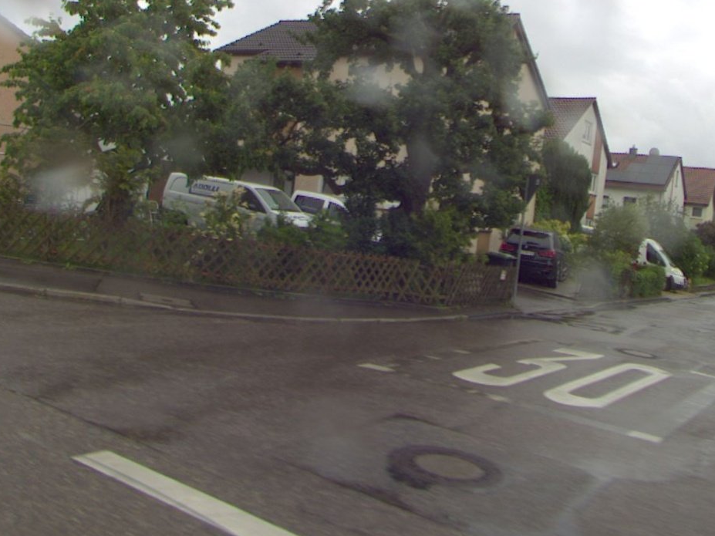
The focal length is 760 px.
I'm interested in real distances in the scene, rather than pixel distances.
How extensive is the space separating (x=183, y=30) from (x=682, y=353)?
43.9 ft

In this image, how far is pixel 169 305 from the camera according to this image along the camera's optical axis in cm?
1084

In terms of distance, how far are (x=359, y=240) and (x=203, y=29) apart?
27.4 feet

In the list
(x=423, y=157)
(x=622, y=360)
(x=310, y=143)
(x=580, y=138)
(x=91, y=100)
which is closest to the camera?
(x=622, y=360)

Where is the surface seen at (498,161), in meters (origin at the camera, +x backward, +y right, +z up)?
(-16.95, 3.17, 2.30)

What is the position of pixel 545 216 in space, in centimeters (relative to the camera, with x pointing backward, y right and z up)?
(-3362, 835, 223)

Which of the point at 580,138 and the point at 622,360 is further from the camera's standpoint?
the point at 580,138

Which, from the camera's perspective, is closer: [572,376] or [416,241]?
[572,376]

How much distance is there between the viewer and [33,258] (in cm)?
1281

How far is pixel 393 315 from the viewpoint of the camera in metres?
13.3

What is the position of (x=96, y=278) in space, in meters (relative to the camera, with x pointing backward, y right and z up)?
(-11.76, -4.03, -0.16)

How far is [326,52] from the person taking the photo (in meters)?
16.9

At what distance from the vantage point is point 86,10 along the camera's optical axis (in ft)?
54.0

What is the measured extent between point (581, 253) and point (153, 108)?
19422 mm

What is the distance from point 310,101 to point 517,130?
5.04 meters

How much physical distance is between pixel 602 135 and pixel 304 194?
92.6 feet

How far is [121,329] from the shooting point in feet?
28.4

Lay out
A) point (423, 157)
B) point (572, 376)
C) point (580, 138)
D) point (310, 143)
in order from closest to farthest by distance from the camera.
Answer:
point (572, 376) < point (310, 143) < point (423, 157) < point (580, 138)

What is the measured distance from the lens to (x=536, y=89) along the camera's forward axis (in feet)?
103

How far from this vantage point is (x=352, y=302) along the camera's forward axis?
45.4ft

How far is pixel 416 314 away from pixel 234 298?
11.4 ft

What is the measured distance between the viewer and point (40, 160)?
12.2 m

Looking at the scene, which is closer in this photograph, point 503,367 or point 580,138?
point 503,367
